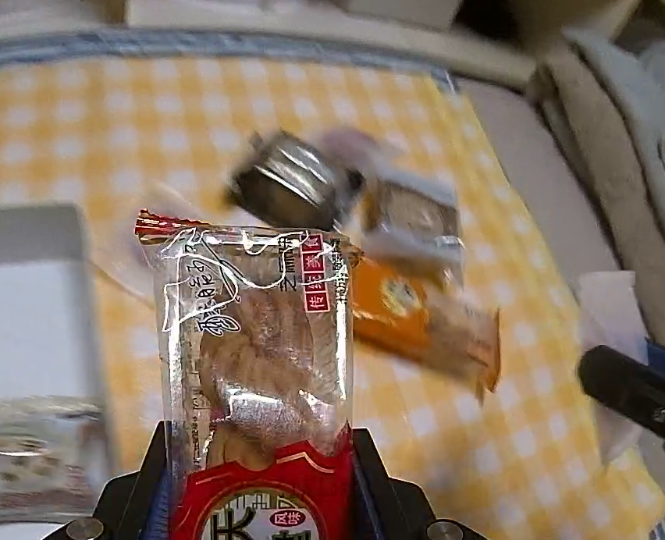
Question: what is distance of pixel x=151, y=505 to the camera
No need to be exact.
Answer: Approx. 3 inches

Question: I need to know which of pixel x=657, y=179 and pixel x=227, y=406 is farther from the camera.
Answer: Pixel x=657, y=179

Question: i need the depth for pixel x=303, y=463
No need to be exact.
Answer: Approx. 4 inches

Question: Could you check which is nearer to the camera, pixel x=283, y=371 or pixel x=91, y=538?
Answer: Pixel x=91, y=538

Question: At what distance from the camera does pixel x=183, y=407 appear? No need to be exact.
Answer: Approx. 4 inches

